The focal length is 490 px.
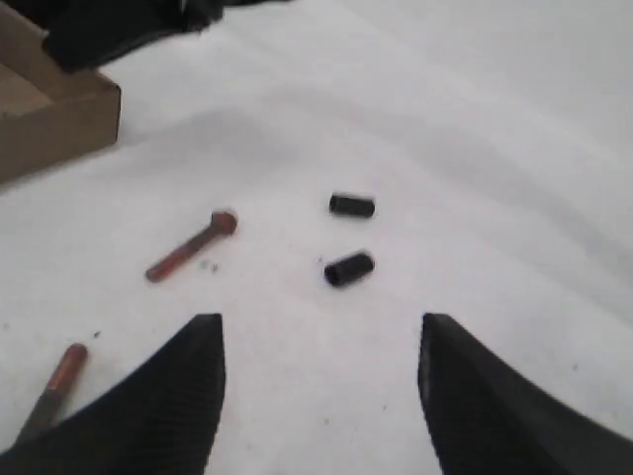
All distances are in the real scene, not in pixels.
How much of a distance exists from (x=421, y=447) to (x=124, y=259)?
0.21 metres

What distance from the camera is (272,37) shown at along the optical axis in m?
0.75

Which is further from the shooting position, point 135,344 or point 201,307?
point 201,307

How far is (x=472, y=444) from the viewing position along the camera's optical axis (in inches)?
3.38

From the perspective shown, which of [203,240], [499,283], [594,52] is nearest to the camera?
[203,240]

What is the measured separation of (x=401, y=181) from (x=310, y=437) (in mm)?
322

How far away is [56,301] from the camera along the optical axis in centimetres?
27.8

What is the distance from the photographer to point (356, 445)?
0.885 ft

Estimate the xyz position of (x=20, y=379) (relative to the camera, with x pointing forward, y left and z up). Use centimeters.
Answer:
(23.8, 14.4, -7.9)

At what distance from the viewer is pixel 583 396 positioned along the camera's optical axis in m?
0.36

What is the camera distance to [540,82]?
2.198 feet

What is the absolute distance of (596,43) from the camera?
615mm

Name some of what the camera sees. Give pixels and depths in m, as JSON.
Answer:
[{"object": "loose bolt", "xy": [193, 246], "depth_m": 0.339}, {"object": "white cloth", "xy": [495, 148], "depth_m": 0.684}]

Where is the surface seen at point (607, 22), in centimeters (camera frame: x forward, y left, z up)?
(60.0, -35.4, 23.7)

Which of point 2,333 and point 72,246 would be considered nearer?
point 2,333

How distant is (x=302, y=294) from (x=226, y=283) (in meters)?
0.05

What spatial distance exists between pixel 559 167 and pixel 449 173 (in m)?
0.18

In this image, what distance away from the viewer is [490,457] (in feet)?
0.26
